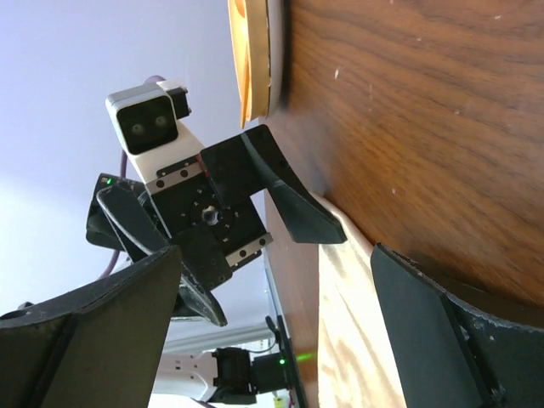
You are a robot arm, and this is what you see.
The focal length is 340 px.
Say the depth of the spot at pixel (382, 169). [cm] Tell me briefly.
Maybe 15.8 cm.
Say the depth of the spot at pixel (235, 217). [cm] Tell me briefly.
Maybe 28.3 cm.
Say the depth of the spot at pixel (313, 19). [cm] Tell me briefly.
Maybe 22.6 cm.
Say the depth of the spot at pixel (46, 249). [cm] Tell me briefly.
Maybe 70.0 cm.
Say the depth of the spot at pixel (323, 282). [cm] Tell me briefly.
Maybe 28.0 cm.
